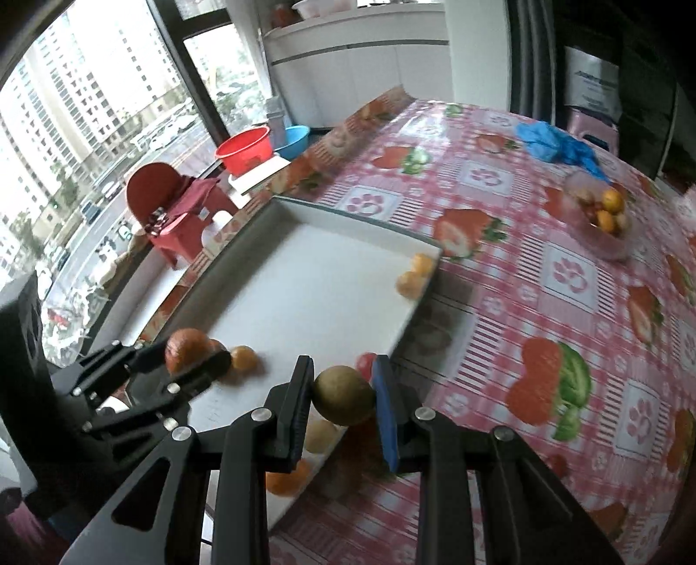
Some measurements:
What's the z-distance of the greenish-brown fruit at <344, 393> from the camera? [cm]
Maybe 10 cm.
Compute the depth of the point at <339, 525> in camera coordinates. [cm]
Around 15 cm.
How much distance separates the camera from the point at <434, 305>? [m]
Around 0.23 m.
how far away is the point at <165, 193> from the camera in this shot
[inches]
About 40 in from the camera.
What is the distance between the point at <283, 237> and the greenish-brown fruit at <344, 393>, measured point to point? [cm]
Approximately 25 cm.
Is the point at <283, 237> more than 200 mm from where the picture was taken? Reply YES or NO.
YES.
